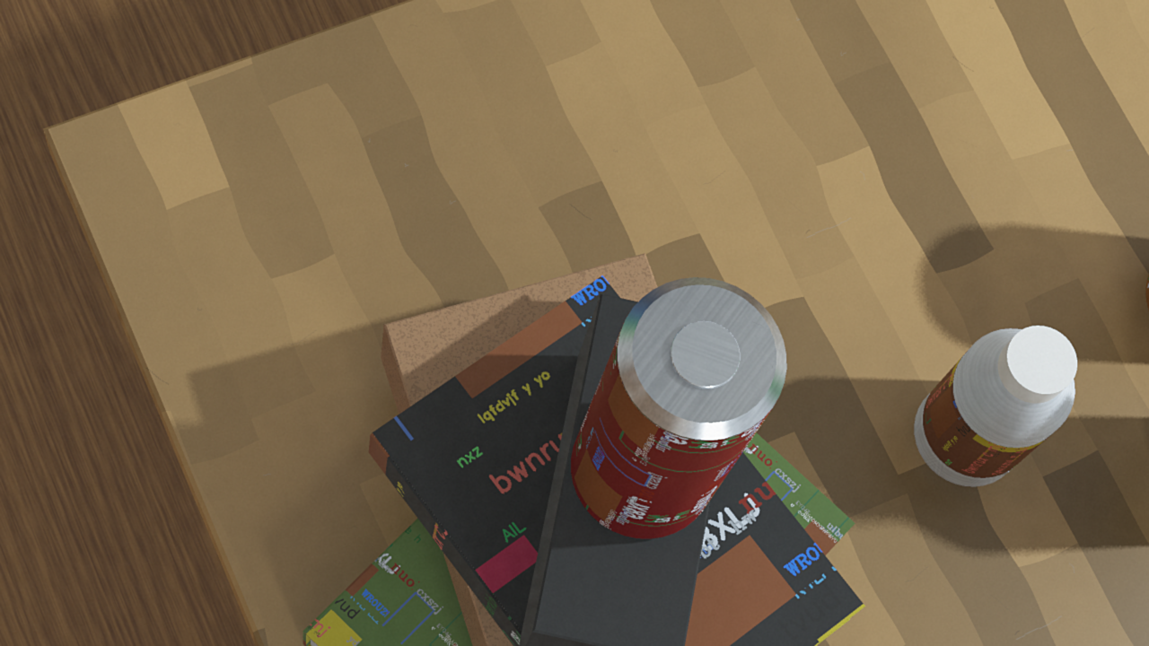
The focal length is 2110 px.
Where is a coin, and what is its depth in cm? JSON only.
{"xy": [705, 354], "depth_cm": 64.6}
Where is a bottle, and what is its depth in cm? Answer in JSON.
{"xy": [996, 405], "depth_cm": 89.4}
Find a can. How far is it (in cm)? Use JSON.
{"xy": [668, 423], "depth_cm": 64.2}
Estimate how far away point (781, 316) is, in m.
0.989
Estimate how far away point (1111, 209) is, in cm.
102.8
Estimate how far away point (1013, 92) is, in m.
1.044
